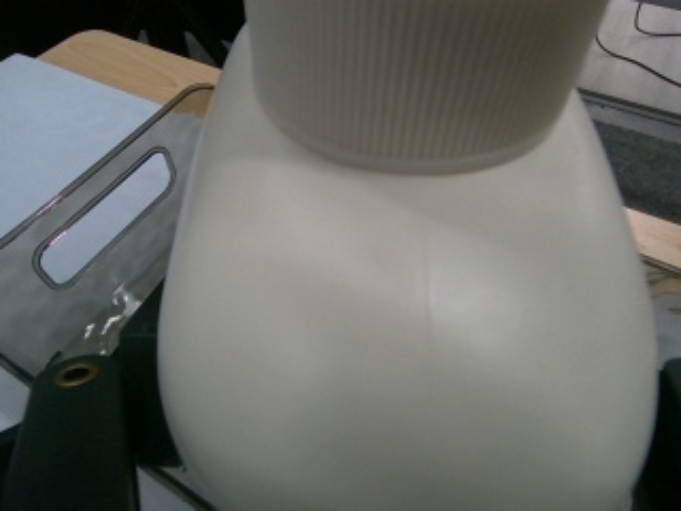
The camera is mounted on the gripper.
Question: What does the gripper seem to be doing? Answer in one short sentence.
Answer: It seems to be grasping or reaching around a white bottle.

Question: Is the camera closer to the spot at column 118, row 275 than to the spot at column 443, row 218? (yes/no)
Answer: no

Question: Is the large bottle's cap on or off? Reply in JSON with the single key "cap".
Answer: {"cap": "on"}

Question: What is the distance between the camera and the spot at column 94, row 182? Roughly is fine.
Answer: From the lens, the spot at column 94, row 182 is about 20 cm away.

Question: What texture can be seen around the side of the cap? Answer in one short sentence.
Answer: The side of the cap has fine vertical ridges.

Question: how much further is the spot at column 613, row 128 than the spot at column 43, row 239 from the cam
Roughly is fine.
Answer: The front-to-back separation from the spot at column 43, row 239 back to the spot at column 613, row 128 is 116 cm.

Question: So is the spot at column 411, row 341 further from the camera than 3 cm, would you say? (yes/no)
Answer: yes

